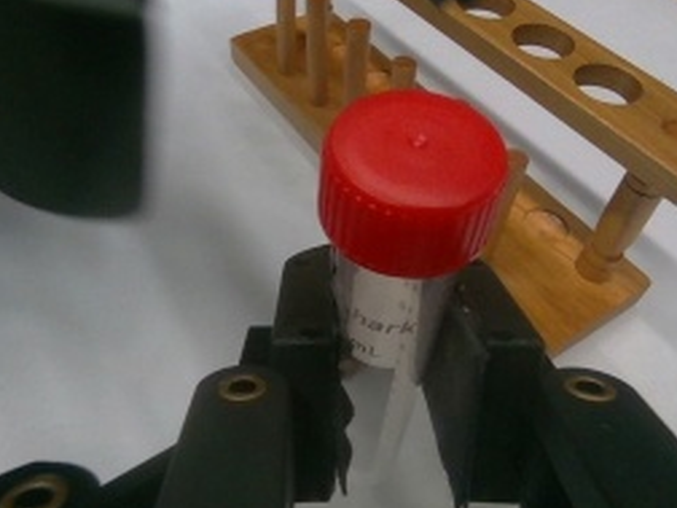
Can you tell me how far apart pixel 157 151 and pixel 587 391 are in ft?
0.86

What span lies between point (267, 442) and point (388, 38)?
0.35 m

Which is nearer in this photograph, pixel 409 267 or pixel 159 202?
pixel 409 267

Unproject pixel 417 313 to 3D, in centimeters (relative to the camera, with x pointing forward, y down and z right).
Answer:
(7.8, 0.8, 1.0)

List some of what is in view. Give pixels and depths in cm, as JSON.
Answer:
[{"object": "wooden rack", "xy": [648, 135], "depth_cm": 18.2}, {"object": "tube", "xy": [401, 307], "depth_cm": 7.6}]

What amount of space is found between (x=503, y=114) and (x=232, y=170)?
0.15 metres

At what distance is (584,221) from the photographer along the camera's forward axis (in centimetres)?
27.8

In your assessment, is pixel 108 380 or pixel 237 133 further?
pixel 237 133

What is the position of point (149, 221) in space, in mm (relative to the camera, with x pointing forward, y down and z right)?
(264, -15, -86)

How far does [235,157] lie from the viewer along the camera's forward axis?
29.4 cm

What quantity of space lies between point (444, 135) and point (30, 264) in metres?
0.23

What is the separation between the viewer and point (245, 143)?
0.30m

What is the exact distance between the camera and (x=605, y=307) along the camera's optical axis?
0.23 m

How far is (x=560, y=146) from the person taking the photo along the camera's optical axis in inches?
12.26

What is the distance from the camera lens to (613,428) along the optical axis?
0.208ft

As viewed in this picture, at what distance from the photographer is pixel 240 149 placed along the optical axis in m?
0.30

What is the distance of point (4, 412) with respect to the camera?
202mm

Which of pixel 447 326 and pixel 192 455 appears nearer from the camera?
pixel 192 455
